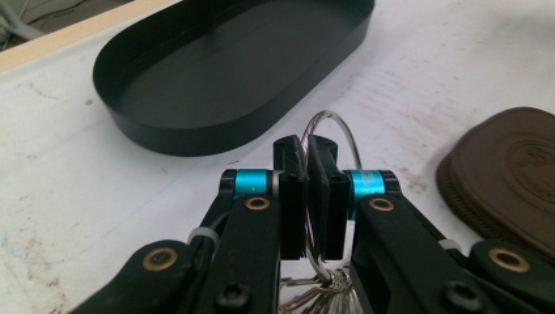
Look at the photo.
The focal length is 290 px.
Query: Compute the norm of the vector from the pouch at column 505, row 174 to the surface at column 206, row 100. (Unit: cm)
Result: ~21.6cm.
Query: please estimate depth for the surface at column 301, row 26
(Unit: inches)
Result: ~12.2in.
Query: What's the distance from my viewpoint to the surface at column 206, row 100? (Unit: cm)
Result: ~23.7cm.
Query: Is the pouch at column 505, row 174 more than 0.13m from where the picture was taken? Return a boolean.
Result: True
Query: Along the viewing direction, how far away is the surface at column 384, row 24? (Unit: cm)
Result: ~32.0cm.
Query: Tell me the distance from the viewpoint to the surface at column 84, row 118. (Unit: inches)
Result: ~8.8in.
